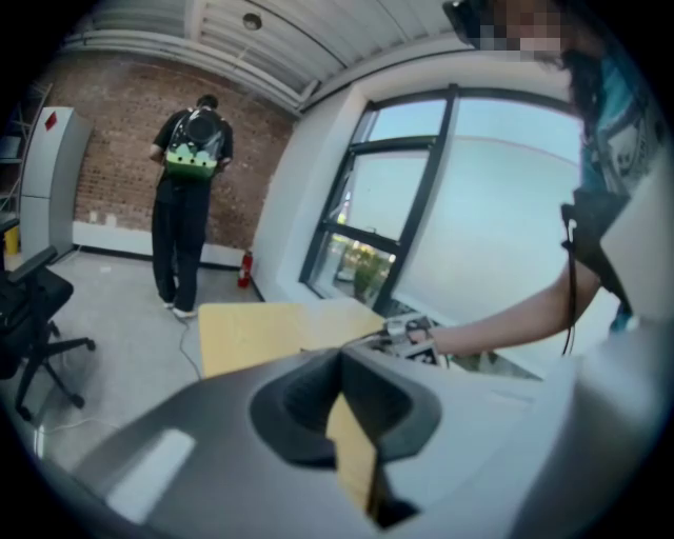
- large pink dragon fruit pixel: Large pink dragon fruit not found.
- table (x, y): column 248, row 331
